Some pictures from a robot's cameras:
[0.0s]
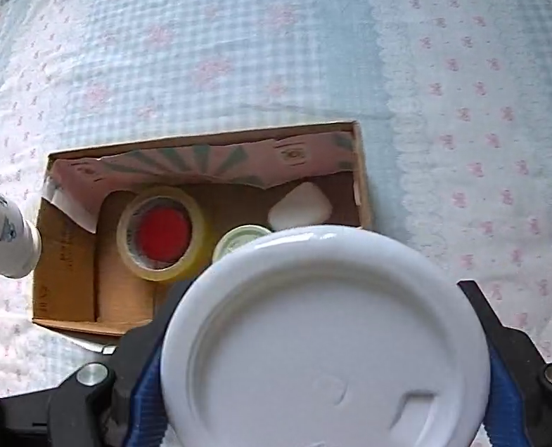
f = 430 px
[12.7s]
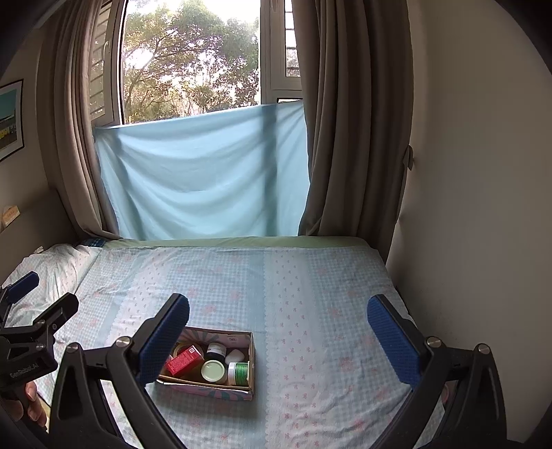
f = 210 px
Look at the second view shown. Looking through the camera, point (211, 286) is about 78.2 centimeters away.
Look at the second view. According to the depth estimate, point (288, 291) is 76.0 centimeters from the camera.
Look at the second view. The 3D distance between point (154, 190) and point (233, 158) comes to 53.5 centimeters.
